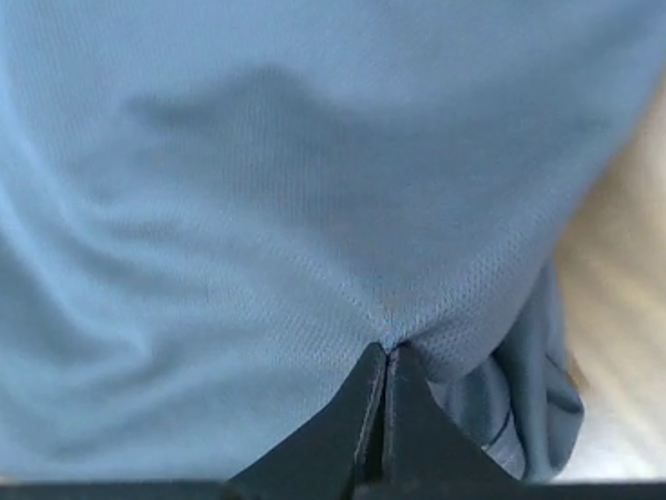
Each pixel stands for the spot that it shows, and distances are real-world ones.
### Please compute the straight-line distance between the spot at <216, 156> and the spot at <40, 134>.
approx. 0.051 m

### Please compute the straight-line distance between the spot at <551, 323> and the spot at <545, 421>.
approx. 0.028 m

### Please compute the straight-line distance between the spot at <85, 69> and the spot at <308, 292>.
approx. 0.089 m

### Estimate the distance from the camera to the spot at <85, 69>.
approx. 0.199 m

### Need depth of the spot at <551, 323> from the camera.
approx. 0.202 m

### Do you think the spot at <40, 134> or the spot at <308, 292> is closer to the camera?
the spot at <308, 292>

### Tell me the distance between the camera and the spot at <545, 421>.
approx. 0.195 m

